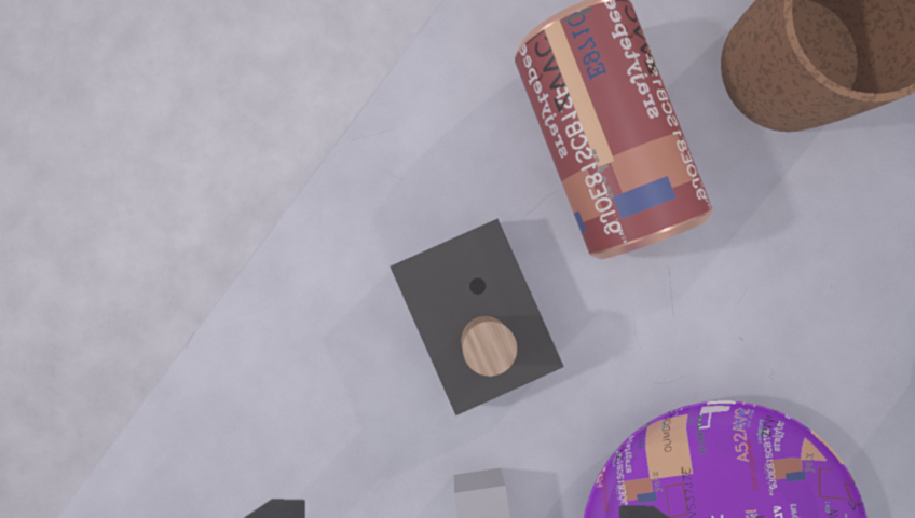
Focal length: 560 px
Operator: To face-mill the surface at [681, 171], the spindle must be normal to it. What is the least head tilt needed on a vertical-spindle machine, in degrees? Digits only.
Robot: 28
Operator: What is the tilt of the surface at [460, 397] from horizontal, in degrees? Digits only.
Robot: 0
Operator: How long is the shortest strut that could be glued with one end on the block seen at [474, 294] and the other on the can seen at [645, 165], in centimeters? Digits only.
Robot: 4
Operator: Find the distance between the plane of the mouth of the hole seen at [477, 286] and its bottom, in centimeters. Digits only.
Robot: 1
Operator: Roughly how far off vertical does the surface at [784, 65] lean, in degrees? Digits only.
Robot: 0
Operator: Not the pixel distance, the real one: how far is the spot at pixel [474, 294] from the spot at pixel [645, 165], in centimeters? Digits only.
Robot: 11
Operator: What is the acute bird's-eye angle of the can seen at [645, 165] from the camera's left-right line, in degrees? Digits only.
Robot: 69
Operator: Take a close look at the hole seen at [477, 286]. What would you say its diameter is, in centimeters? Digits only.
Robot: 1
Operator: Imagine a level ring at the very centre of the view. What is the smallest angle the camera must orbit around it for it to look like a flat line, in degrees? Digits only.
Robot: 88
